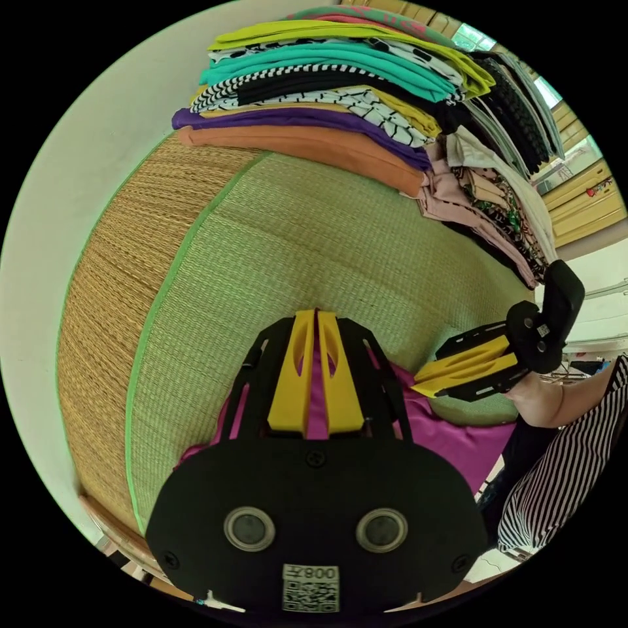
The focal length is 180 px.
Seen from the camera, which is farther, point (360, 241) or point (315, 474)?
point (360, 241)

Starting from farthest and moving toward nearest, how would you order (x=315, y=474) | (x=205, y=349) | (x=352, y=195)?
(x=352, y=195) > (x=205, y=349) > (x=315, y=474)

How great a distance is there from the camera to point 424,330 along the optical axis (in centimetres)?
25.2

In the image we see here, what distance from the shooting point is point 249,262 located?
22.8cm

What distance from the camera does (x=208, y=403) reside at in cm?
20.6

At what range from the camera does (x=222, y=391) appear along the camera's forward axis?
21.0 cm

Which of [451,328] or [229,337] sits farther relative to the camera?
[451,328]

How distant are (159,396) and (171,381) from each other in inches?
1.45

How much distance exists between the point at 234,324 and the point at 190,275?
0.323ft

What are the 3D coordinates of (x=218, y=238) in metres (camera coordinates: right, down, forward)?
(-0.138, -0.114, 0.225)

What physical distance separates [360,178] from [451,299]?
0.858 feet

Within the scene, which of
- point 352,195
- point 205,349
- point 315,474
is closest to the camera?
point 315,474

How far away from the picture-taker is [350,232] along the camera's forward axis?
0.250 metres

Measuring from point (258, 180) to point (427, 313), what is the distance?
340 mm

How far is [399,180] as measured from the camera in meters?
0.226

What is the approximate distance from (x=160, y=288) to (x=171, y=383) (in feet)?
0.441

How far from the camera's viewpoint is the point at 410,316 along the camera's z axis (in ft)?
0.822

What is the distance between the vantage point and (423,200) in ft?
0.876

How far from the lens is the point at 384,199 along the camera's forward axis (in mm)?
266

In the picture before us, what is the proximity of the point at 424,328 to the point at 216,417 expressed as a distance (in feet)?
1.063

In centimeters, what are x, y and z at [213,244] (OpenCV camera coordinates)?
(-14.4, -10.4, 22.3)

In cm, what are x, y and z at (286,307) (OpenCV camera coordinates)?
(-3.8, -1.5, 22.9)
